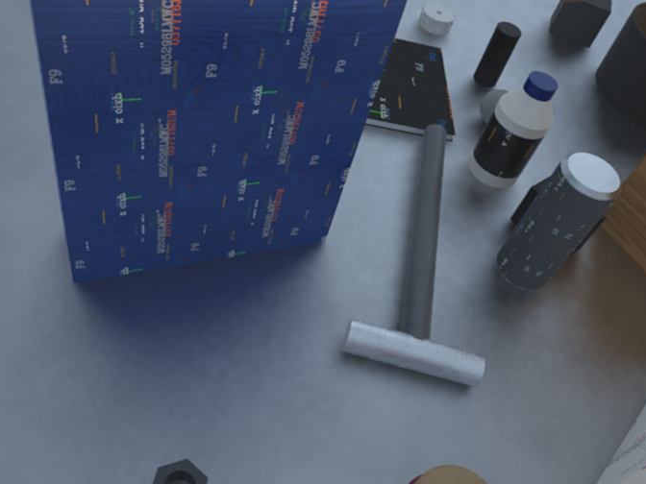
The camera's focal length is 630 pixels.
**I'd like the distance from the camera to the can at pixel 558,220. Don't use digits.**
twenty inches

**depth from camera for the gear at pixel 436,18
Don't use digits.**
thirty-three inches

**Am I right that the bottle at pixel 513,132 is closer to the camera than point 96,66, or not?**
nope

**please estimate depth for point 268,1
Don't use digits.**
fourteen inches

**I want to know how far the can at pixel 558,220 is from point 414,465. Don't use digits.**
nine inches

